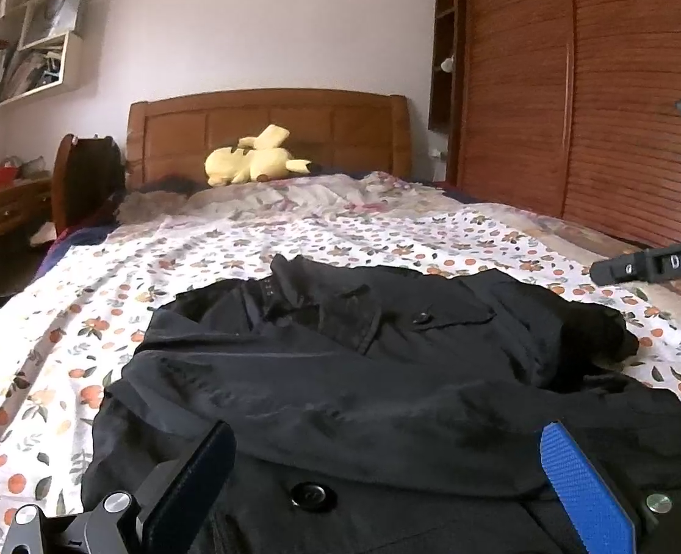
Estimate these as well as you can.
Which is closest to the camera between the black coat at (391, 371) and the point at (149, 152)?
black coat at (391, 371)
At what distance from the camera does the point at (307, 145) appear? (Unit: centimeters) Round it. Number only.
183
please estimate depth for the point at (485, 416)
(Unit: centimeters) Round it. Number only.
24
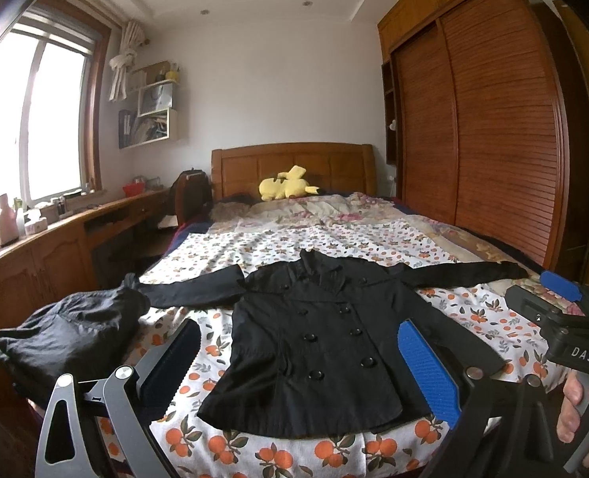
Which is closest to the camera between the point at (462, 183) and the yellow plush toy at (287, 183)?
point at (462, 183)
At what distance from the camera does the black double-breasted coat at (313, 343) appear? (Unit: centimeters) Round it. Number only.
45
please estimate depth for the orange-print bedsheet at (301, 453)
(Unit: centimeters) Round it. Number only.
22
